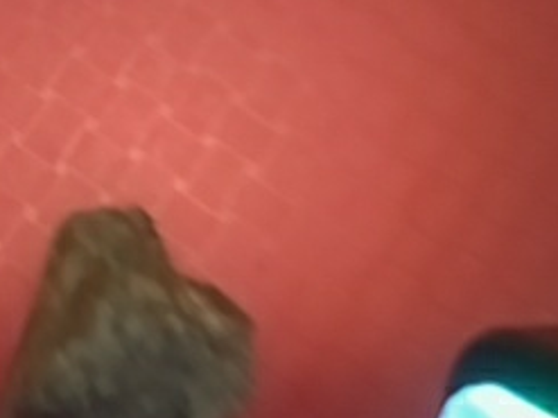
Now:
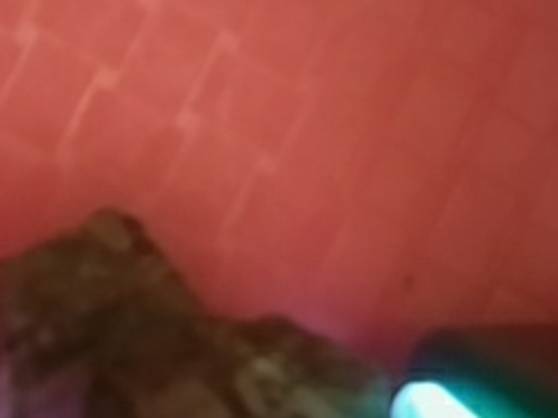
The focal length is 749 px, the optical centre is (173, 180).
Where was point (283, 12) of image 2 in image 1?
[201, 94]
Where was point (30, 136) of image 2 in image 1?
[43, 152]
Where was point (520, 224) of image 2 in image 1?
[339, 238]
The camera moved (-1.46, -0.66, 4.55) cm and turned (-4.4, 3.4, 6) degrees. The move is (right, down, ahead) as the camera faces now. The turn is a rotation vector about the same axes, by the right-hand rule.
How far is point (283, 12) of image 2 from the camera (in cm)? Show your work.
Same point in image 1: (201, 94)
Lens distortion: small
Corrected for the turn = (201, 94) rotated by (4.4, -3.4, -6) degrees = (144, 35)
Parallax in x = 144 − 283 = -139 px
Pixels from centre = 144 − 173 = -29 px
Depth = (focal length × move right − pixels from centre × move ahead) ÷ parallax = (749 × (-1.46) − (-29) × 4.55) ÷ (-139) = (-1093.54 − (-131.95)) ÷ (-139) = -961.59 ÷ (-139) = 6.9 cm
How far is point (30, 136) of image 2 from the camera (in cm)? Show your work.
Same point in image 1: (43, 152)
Lens distortion: small
Corrected for the turn = (43, 152) rotated by (4.4, -3.4, -6) degrees = (-9, 110)
Parallax in x = -9 − 30 = -39 px
Pixels from centre = -9 − 173 = -182 px
Depth = (focal length × move right − pixels from centre × move ahead) ÷ parallax = (749 × (-1.46) − (-182) × 4.55) ÷ (-39) = (-1093.54 − (-828.1)) ÷ (-39) = -265.44 ÷ (-39) = 6.8 cm
